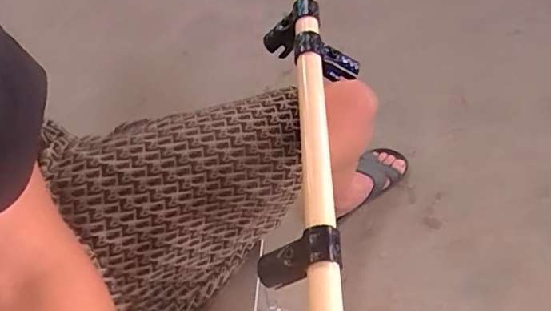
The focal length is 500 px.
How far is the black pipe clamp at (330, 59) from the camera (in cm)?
58.5
